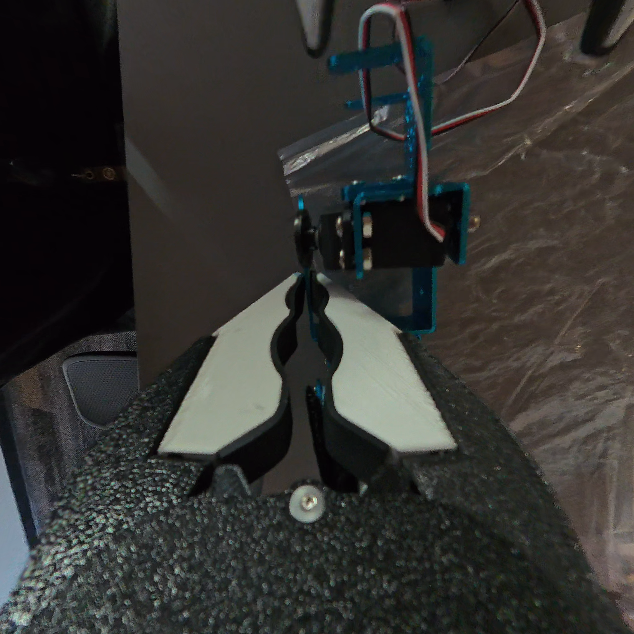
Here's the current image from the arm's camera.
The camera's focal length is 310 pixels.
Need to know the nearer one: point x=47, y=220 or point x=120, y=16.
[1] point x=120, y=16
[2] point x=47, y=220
1
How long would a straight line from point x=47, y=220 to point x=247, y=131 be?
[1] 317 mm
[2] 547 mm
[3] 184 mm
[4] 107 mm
3
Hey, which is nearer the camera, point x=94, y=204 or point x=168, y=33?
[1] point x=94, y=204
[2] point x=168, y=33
2
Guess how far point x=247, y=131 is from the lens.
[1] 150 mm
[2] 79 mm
1
